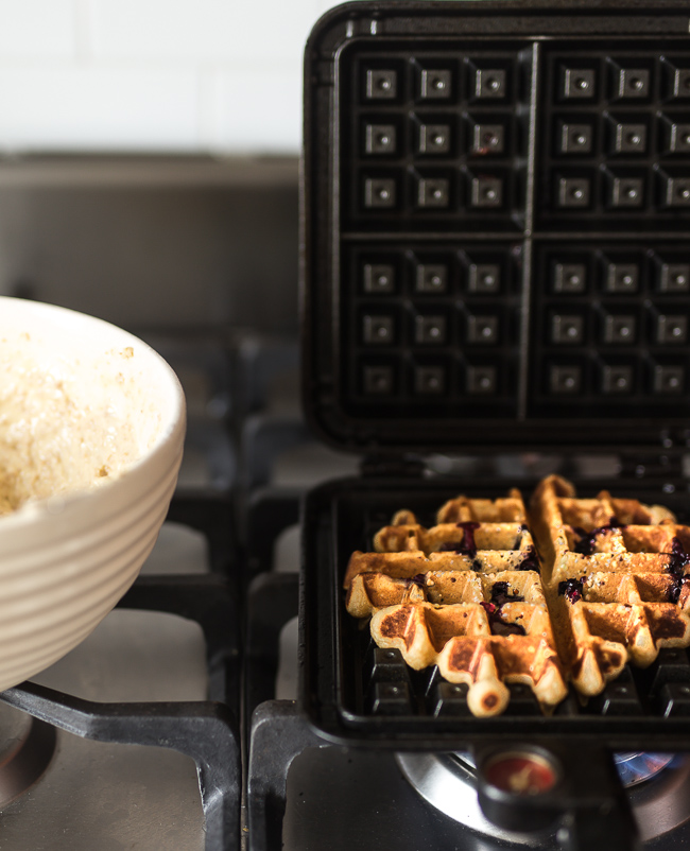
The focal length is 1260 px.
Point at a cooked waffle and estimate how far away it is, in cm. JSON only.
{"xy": [462, 600], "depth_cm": 63.8}
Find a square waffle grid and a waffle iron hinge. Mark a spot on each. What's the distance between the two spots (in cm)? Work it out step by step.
Square waffle grid: at (436, 138), depth ≈ 71.4 cm
Waffle iron hinge: at (393, 466), depth ≈ 75.3 cm
Difference in the image plane ≈ 18.9 cm
Depth difference = 75.3 - 71.4 = 3.9 cm
Distance = √(difference in the image plane² + depth difference²) = √(18.9² + 3.9²) = 19.3 cm
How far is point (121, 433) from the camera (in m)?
0.654
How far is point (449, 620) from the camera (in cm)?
61.4
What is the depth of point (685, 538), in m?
0.677
